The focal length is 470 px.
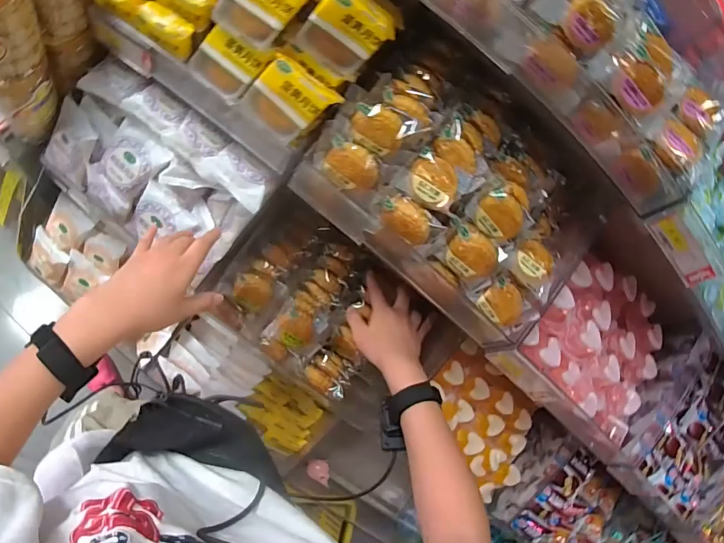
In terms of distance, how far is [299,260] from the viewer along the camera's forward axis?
2.120 ft

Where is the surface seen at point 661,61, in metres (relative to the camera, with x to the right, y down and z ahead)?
(0.298, -0.190, 0.350)

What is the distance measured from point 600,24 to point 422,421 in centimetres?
41.7

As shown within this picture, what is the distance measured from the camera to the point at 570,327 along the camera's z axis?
1.891 ft

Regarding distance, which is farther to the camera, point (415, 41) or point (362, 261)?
point (362, 261)

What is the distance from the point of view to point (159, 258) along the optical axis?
0.419 metres

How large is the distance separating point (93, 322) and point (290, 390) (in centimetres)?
52.6

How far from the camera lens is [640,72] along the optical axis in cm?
32.6

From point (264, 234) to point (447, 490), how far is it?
15.41 inches

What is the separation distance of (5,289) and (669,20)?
64.46 inches

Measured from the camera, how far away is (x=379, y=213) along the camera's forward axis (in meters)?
0.466

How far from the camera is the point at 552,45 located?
343mm

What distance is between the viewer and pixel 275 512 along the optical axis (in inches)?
15.58

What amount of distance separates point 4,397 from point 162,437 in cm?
19.6

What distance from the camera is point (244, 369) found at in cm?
80.1

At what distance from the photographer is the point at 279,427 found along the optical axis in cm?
77.1

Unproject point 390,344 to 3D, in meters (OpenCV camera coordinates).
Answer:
(0.036, 0.088, 0.569)

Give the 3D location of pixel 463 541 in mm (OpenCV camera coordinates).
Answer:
(104, 245, 376)

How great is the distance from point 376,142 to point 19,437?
1.343 ft
